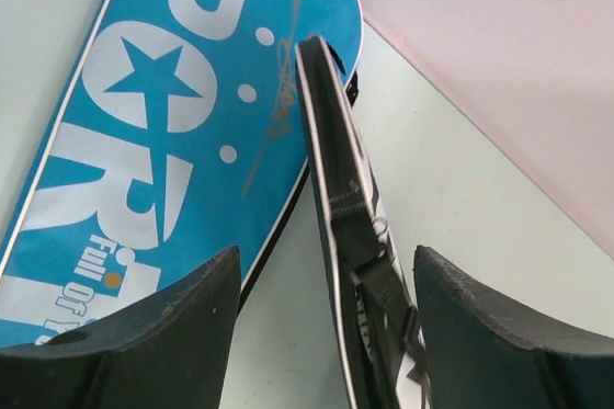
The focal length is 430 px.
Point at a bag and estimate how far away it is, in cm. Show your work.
Location: (171, 159)
Endpoints: (58, 104), (292, 205)
Apparent size = √((292 − 58)² + (205 − 104)²) = 255 px
Real size ≈ 20.2 cm
Depth = focal length × real size ÷ apparent size = 430 × 20.2 ÷ 255 = 34.1 cm
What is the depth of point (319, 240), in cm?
43.7
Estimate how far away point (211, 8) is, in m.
0.388
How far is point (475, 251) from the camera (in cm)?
55.9
